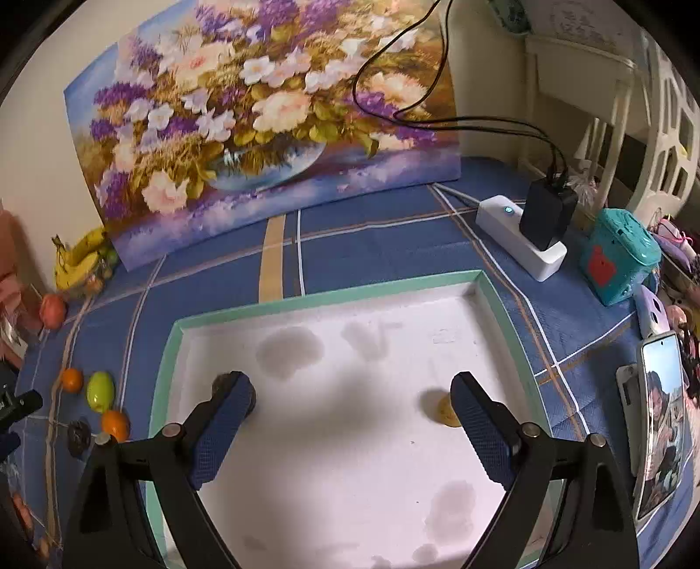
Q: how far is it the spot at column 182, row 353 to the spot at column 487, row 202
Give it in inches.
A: 14.6 inches
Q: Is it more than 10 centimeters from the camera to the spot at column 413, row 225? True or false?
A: true
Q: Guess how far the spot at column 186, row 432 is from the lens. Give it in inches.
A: 2.6 inches
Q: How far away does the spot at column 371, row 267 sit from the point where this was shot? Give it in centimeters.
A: 26.8 centimeters
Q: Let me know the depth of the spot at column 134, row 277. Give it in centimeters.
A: 34.2 centimeters
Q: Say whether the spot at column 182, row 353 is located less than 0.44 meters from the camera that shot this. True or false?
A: true
